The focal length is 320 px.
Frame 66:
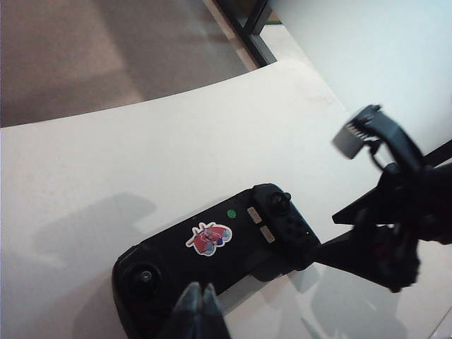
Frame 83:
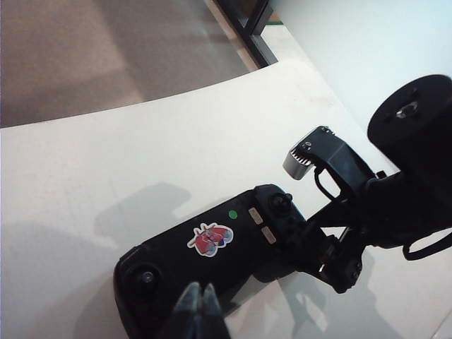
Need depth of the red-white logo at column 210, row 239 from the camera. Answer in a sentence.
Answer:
The z-distance from the camera to the red-white logo at column 210, row 239 is 13.1 in.
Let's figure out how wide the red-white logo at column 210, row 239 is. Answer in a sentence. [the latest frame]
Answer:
To fit around the red-white logo at column 210, row 239, the fingers should spread 1.5 in.
